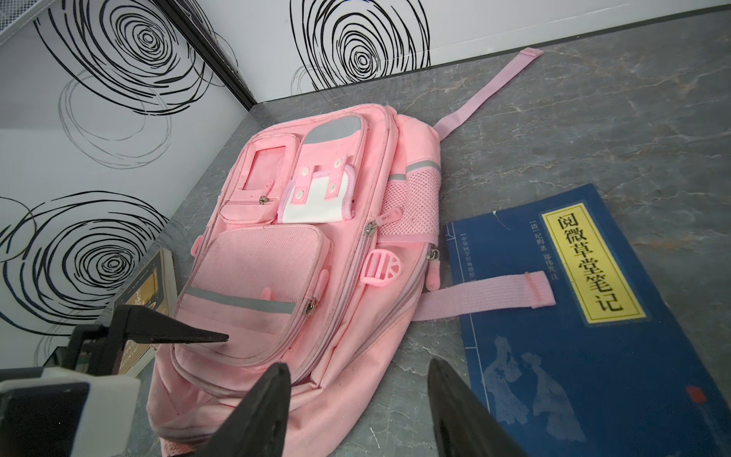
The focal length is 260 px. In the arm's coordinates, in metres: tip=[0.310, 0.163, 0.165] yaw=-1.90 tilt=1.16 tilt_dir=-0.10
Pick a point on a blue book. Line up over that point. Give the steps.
Blue book: at (590, 378)
Where the gripper would land: (442, 402)
Error right in the image: about 0.102 m
Error up in the image: about 0.008 m
Image right, in the arm's axes = (cos(yaw), sin(yaw)) = (cos(-1.90), sin(-1.90)) = (-0.323, -0.946)
Image up, in the arm's axes = (-sin(yaw), cos(yaw)) = (0.946, -0.323)
Move = error right * image right + error up * image up = 0.102 * (-0.323, -0.946) + 0.008 * (0.946, -0.323) = (-0.025, -0.099) m
Goal = tip + move = (0.310, 0.163) + (-0.025, -0.099) = (0.285, 0.064) m
Length of the move = sqrt((-0.025)^2 + (-0.099)^2) = 0.102 m
Lined up already (within 0.02 m)? 0.102 >= 0.02, so no
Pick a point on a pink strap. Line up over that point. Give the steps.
Pink strap: at (514, 291)
Where the gripper would land: (442, 402)
Error right in the image: about 0.076 m
Error up in the image: about 0.070 m
Image right, in the arm's axes = (cos(yaw), sin(yaw)) = (cos(-1.90), sin(-1.90)) = (-0.323, -0.946)
Image up, in the arm's axes = (-sin(yaw), cos(yaw)) = (0.946, -0.323)
Move = error right * image right + error up * image up = 0.076 * (-0.323, -0.946) + 0.070 * (0.946, -0.323) = (0.042, -0.095) m
Goal = tip + move = (0.310, 0.163) + (0.042, -0.095) = (0.352, 0.068) m
Length of the move = sqrt(0.042^2 + (-0.095)^2) = 0.104 m
Lined up already (within 0.02 m)? 0.104 >= 0.02, so no
